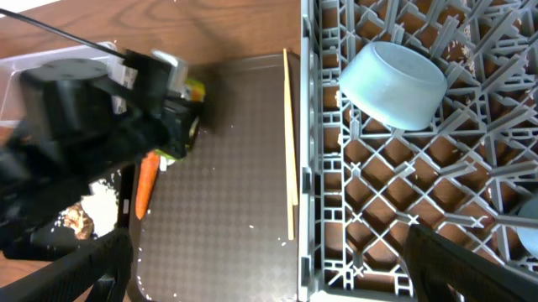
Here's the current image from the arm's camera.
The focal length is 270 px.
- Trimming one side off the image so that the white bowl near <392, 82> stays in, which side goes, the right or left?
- left
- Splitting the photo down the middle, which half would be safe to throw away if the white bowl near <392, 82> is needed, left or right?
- left
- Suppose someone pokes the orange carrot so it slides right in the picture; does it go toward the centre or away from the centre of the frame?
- toward the centre
